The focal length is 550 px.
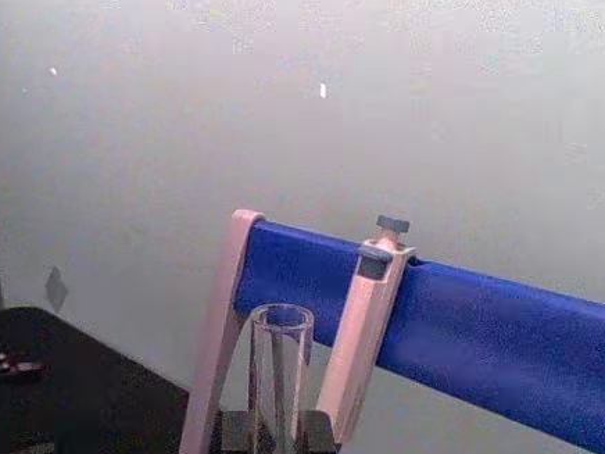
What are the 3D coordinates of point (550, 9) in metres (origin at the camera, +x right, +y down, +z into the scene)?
(0.152, -0.134, 0.358)

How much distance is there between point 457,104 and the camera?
1.319 feet

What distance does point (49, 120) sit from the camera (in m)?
0.734

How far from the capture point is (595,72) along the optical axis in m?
0.350

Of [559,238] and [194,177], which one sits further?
[194,177]

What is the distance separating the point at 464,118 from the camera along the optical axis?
0.401 metres

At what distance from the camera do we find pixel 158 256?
646mm

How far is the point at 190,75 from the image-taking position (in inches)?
21.89

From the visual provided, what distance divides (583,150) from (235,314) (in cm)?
25.6

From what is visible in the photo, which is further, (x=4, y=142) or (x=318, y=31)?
(x=4, y=142)

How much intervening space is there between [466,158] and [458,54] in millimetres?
72

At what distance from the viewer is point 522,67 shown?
373 mm

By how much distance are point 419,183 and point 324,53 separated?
0.134 meters

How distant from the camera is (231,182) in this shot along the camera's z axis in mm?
550

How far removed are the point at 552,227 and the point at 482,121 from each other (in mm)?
86

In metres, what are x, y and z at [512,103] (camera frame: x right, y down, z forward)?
(0.138, -0.082, 0.380)

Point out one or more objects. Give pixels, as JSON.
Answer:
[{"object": "clear test tube", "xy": [280, 394]}]

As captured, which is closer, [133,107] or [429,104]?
[429,104]
